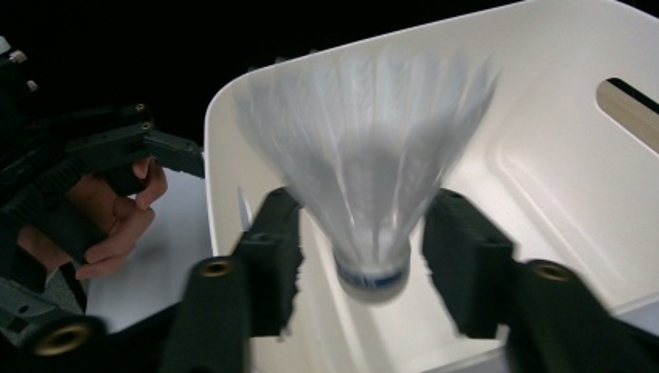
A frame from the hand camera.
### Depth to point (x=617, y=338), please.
0.049 metres

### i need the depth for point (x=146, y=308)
0.272 metres

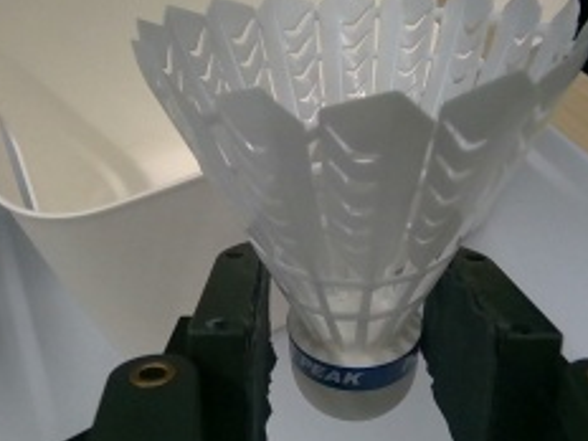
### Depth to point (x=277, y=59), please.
0.099 metres

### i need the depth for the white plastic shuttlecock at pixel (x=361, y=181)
0.060 metres

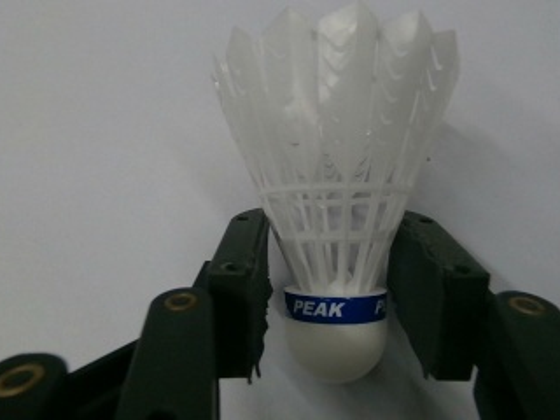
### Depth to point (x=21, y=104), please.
0.146 metres

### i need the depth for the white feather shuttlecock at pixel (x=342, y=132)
0.068 metres

